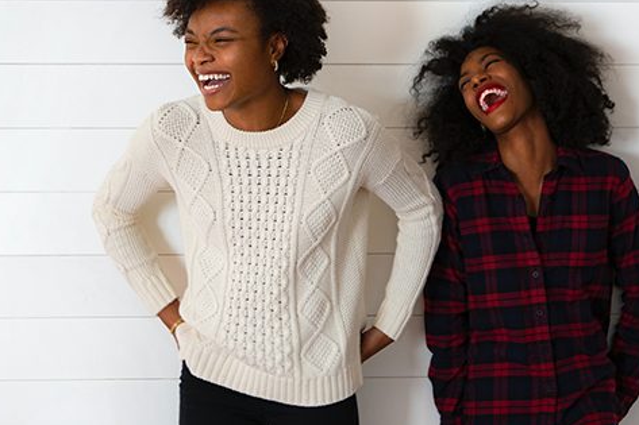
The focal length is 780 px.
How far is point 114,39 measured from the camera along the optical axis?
1.49m

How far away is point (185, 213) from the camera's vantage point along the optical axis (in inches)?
52.9

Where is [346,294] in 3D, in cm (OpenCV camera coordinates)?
(5, 14, 131)

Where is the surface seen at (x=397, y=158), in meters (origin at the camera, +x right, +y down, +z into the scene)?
(0.13, -0.09, 1.29)

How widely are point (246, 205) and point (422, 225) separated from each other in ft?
0.99

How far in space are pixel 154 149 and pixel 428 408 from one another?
28.3 inches

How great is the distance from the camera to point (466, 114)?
141 centimetres

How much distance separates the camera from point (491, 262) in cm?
132

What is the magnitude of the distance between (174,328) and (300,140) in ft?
1.39

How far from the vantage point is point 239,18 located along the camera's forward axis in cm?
119

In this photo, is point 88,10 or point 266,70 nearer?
point 266,70

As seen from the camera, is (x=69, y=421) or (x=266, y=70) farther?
(x=69, y=421)

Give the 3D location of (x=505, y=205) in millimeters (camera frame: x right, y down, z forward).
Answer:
(316, -12, 1311)

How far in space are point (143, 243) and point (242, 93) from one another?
0.40 m

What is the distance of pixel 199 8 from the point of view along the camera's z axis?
3.97 ft

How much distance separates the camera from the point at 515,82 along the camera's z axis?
4.27 ft

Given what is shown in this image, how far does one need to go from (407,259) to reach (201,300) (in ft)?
1.16

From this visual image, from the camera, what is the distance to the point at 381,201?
150cm

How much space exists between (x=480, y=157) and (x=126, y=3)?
710 millimetres

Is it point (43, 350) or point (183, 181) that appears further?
point (43, 350)

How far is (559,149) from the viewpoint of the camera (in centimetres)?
134
